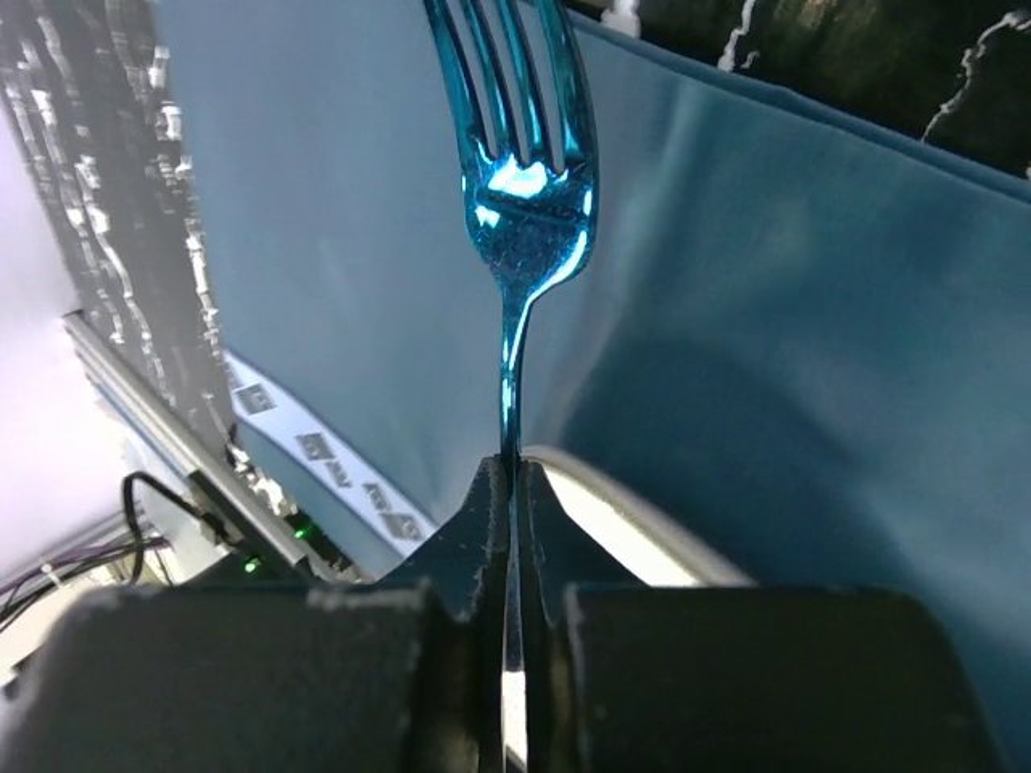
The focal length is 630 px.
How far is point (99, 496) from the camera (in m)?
0.704
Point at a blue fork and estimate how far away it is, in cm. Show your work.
Pixel: (532, 197)
Edges: (475, 247), (594, 227)
Apparent size = √((594 − 475)² + (247 − 227)²) = 121 px
True size ≈ 2.1 cm
Depth = focal length × true size ÷ apparent size = 630 × 2.1 ÷ 121 = 10.9 cm
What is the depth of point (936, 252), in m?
0.100
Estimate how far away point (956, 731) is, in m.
0.029
